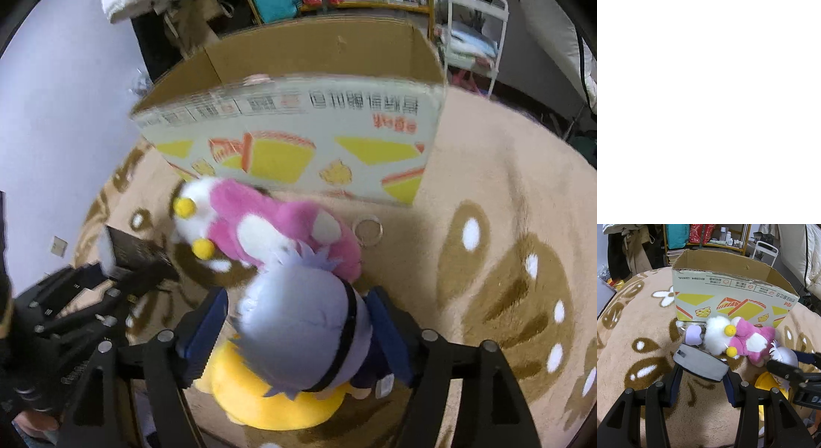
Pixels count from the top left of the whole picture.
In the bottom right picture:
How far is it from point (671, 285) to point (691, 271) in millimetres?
192

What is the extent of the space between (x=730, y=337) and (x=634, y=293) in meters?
0.315

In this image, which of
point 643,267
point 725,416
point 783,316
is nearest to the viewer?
point 725,416

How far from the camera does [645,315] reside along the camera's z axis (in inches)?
8.30

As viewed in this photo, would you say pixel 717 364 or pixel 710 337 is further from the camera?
pixel 710 337

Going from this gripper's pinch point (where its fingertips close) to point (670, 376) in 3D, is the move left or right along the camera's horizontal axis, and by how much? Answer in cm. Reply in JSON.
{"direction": "left", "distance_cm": 2.4}

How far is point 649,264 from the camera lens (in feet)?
2.236

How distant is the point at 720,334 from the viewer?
0.506 feet

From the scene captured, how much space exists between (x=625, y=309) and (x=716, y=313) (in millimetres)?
249

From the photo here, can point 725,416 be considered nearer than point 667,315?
Yes

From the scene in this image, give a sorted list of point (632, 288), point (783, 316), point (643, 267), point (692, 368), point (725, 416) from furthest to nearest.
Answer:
point (643, 267)
point (632, 288)
point (783, 316)
point (725, 416)
point (692, 368)

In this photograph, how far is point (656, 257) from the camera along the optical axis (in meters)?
0.727

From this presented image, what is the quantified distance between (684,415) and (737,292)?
21.4cm

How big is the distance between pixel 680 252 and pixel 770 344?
0.954 meters

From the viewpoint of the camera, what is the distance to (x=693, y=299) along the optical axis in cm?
16.3

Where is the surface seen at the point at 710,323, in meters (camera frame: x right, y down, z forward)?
(0.002, -0.019, 0.160)

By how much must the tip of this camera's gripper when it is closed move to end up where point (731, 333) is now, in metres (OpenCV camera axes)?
(0.038, -0.039, 0.007)

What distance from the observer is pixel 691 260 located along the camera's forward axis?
0.709ft

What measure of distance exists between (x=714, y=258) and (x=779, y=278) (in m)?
0.176

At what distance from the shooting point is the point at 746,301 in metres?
0.167

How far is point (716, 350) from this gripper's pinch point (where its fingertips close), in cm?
3.9

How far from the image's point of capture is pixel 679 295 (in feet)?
0.501

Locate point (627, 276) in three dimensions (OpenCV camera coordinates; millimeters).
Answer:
(-709, -538, 619)

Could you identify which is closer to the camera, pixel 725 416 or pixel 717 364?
pixel 717 364

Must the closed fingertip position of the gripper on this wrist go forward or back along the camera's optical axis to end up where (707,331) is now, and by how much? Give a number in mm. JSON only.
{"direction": "forward", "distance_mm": 28}

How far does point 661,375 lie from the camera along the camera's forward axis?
0.159 m

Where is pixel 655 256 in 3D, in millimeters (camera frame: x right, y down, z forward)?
(-501, -783, 713)
